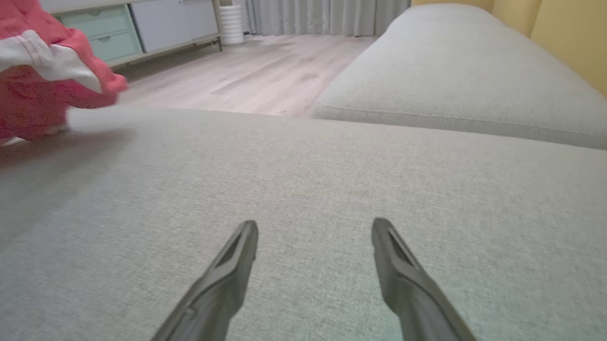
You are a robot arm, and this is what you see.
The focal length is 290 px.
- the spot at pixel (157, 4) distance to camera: 91.6 inches
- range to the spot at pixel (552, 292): 5.5 inches
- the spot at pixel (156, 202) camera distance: 9.0 inches
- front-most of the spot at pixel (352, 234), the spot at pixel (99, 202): the spot at pixel (352, 234)
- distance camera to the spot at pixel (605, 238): 6.7 inches
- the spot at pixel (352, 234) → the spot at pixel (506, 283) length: 3.5 inches
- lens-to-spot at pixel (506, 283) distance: 5.7 inches
